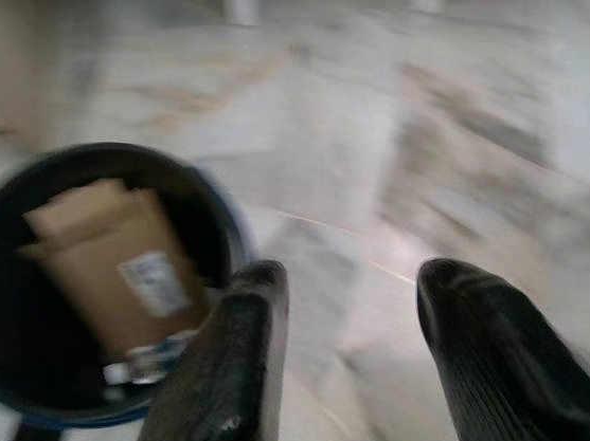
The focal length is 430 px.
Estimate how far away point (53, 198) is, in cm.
49.2
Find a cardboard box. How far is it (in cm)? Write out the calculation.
Position in the image: (108, 249)
Edge pixels: (65, 293), (175, 237)
Apparent size = √((175 - 65)² + (293 - 237)²) = 123 px
Real size ≈ 15.5 cm
Distance from the camera = focal length · real size / apparent size = 430 · 15.5 / 123 = 54.2 cm
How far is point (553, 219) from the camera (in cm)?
82.2
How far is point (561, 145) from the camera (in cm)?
85.8
